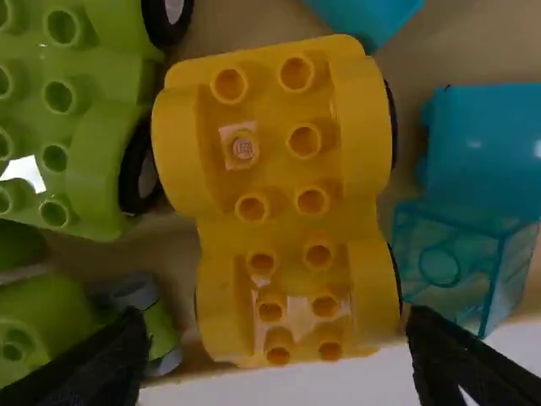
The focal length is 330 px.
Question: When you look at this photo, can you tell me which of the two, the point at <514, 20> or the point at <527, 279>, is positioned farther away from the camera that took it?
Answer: point at <527, 279>

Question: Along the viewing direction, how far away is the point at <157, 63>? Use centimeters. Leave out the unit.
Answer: 9.1

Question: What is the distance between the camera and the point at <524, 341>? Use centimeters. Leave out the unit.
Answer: 13.0

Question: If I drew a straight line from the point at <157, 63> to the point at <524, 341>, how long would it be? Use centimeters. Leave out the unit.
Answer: 16.6

